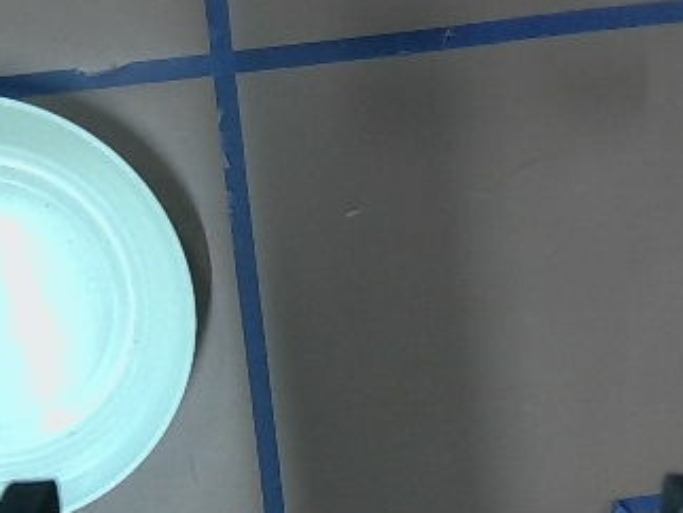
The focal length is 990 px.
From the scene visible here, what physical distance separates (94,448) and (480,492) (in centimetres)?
18.9

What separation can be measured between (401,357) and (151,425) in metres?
0.121

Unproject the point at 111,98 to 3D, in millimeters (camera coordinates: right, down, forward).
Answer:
(-101, -70, 432)

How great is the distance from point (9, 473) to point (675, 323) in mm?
323

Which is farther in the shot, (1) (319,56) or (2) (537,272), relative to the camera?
(2) (537,272)

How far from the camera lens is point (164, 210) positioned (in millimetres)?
445

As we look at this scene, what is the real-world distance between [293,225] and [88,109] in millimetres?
105

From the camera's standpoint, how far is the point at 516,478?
0.492 m

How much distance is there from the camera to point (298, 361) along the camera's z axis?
468 millimetres

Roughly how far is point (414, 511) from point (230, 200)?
0.590 ft

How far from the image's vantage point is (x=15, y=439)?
456 mm

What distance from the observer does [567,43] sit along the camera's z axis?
447 millimetres

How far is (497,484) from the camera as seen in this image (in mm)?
492

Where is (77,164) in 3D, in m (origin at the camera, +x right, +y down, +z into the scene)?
(-0.114, -0.040, 0.424)

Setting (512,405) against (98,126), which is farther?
(512,405)

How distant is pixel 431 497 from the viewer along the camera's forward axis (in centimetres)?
49.0

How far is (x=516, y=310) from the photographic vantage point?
47.3cm

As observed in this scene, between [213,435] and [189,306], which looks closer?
[189,306]

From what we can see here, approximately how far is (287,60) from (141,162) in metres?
0.079

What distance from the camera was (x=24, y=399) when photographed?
453 millimetres

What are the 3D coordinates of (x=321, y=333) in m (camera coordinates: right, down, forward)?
(-0.010, 0.036, 0.466)
